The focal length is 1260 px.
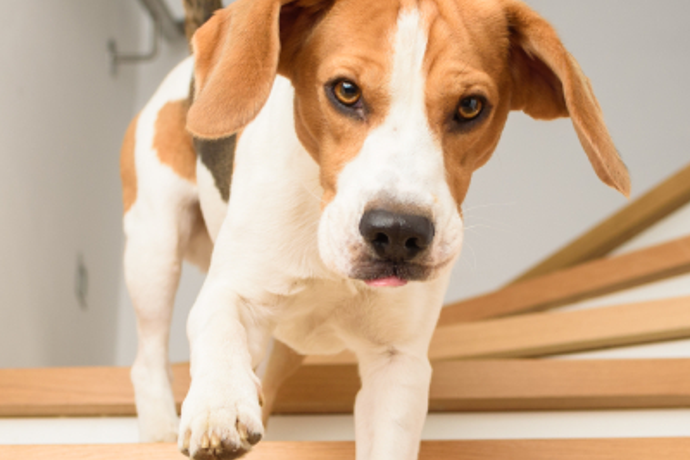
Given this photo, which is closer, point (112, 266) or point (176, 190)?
point (176, 190)

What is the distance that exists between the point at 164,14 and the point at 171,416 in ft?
8.28

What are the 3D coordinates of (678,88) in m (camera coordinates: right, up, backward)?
(1.27, 0.54, -4.76)

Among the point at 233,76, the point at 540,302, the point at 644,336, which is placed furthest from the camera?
the point at 540,302

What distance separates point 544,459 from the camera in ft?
5.32

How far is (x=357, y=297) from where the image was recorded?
1597mm

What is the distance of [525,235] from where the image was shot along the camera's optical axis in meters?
4.63

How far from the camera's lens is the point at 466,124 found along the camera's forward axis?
148 cm

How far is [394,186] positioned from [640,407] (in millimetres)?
846

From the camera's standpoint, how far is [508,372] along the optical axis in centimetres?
201

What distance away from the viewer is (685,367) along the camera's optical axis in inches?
79.5

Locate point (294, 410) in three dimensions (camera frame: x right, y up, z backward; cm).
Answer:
(-8, -29, -203)

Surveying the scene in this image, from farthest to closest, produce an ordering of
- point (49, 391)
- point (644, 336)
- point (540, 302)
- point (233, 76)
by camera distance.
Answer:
point (540, 302)
point (644, 336)
point (49, 391)
point (233, 76)

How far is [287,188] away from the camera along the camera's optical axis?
1599mm

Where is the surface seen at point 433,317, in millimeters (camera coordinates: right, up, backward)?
(118, -117, -1679)

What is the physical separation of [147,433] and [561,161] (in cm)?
300

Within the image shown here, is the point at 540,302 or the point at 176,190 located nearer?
the point at 176,190

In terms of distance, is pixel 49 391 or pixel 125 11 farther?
pixel 125 11

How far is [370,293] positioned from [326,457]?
0.22 m

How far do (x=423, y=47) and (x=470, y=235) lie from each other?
2914mm

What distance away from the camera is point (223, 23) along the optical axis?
4.89 feet

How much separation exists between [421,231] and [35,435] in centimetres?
99

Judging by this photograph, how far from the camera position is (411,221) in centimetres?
133
